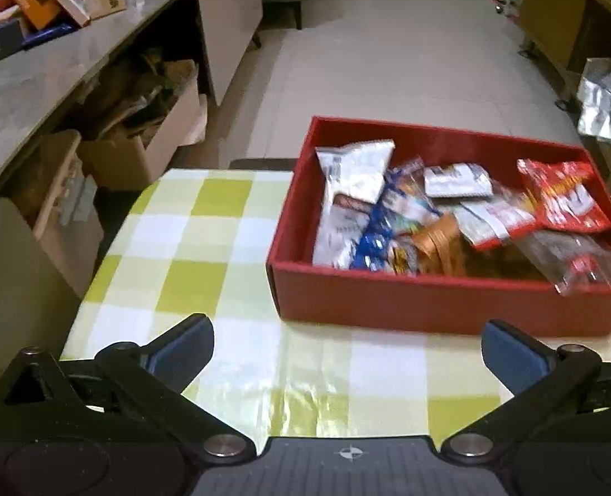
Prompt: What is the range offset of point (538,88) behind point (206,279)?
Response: 72.8cm

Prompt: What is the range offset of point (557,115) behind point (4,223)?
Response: 70.9cm

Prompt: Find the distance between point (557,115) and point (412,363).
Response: 103.5cm

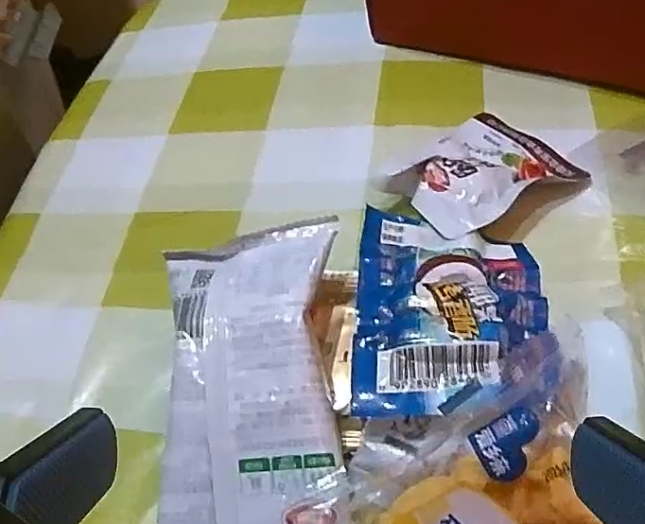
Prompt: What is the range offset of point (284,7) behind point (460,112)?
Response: 9.0cm

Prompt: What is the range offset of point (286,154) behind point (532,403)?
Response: 16.3cm

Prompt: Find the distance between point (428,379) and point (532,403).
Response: 4.6cm

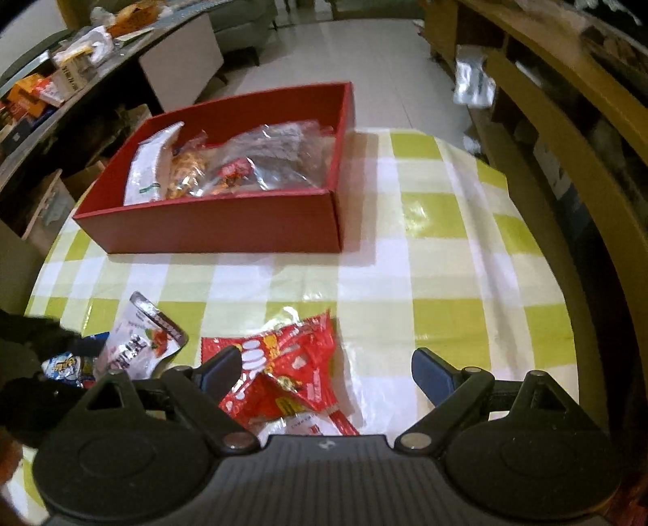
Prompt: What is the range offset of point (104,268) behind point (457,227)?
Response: 3.8cm

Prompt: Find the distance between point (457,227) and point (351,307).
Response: 11.9cm

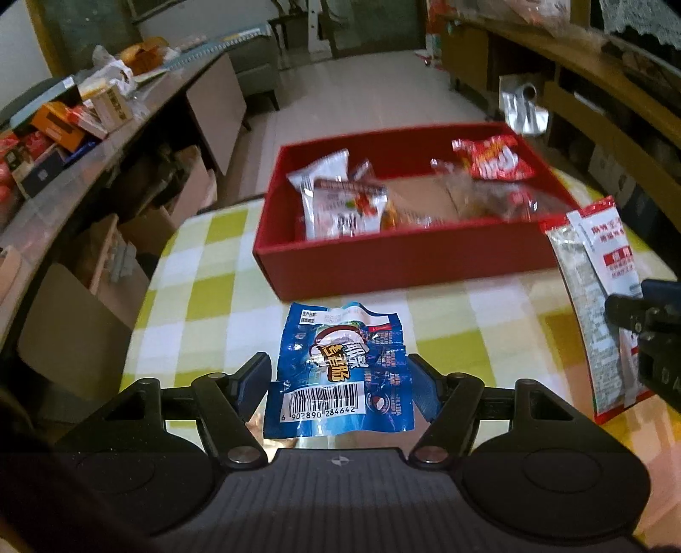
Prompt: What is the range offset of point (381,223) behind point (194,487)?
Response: 22.6cm

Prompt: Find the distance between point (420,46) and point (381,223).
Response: 242.9cm

